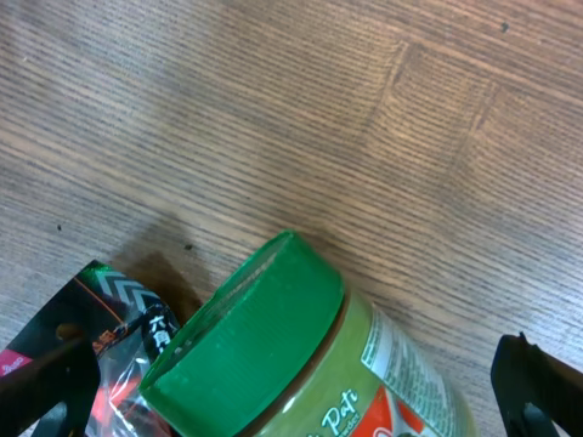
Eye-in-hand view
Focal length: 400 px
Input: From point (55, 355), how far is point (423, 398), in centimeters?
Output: 9.0cm
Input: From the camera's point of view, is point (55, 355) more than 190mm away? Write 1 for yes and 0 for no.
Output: 0
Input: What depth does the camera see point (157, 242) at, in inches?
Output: 6.2in
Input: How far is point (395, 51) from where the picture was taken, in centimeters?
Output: 14.6cm
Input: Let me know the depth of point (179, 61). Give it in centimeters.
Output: 14.7cm
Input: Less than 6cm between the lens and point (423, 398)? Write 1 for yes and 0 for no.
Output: 0
